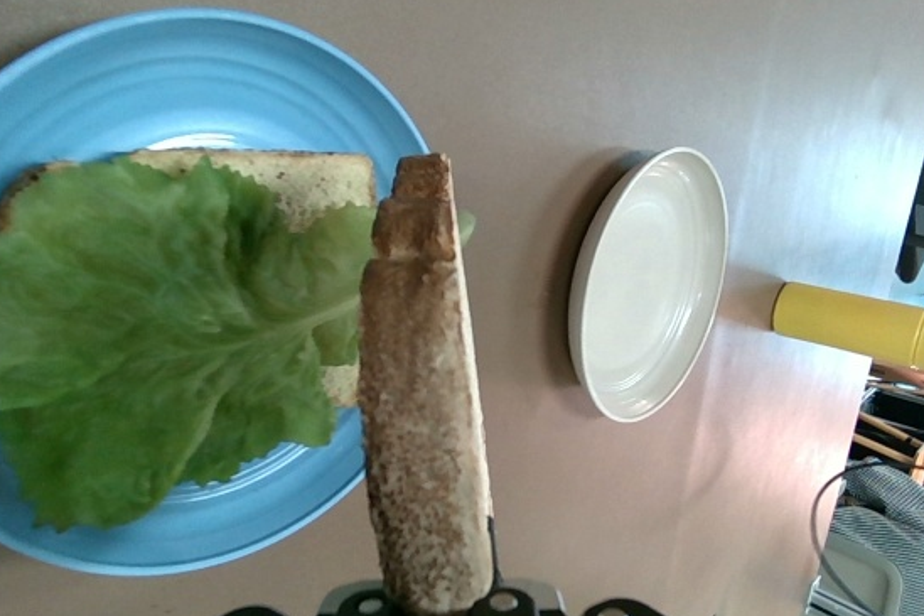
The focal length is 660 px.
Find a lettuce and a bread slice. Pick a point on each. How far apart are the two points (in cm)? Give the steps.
Lettuce: at (135, 333), depth ≈ 20.0 cm
Bread slice: at (270, 176), depth ≈ 23.5 cm
Difference across the image ≈ 6.3 cm
Depth difference = 23.5 - 20.0 = 3.5 cm
Straight-line distance = sqrt(difference across the image^2 + depth difference^2) = sqrt(6.3^2 + 3.5^2) = 7.2 cm
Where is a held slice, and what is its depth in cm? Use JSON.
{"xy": [427, 436], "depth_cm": 10.6}
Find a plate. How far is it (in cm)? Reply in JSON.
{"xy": [338, 83], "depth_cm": 24.9}
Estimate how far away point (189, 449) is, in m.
0.207
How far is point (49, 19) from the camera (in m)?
0.195
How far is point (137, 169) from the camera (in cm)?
20.2
